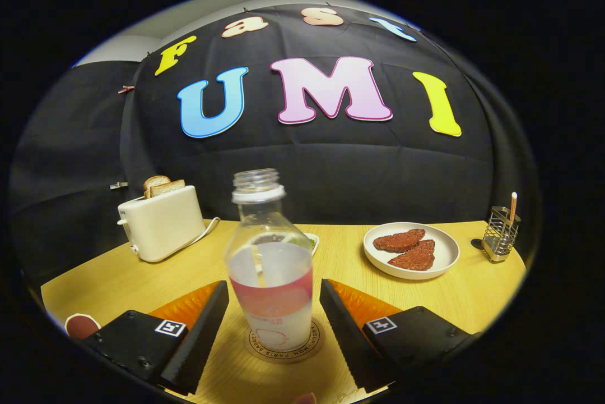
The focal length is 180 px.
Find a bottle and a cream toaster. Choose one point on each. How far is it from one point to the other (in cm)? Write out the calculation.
Bottle: at (271, 269), depth ≈ 9.8 cm
Cream toaster: at (162, 221), depth ≈ 37.0 cm
Offset across the image ≈ 26.7 cm
Depth offset = 37.0 - 9.8 = 27.2 cm
Straight-line distance = √(offset across the image² + depth offset²) = √(26.7² + 27.2²) = 38.1 cm
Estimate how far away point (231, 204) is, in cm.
62.9
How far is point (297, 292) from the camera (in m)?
0.10
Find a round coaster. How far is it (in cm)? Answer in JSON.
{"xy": [315, 341], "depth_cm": 13.5}
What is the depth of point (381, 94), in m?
0.36
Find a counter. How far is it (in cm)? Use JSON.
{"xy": [137, 280], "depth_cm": 27.0}
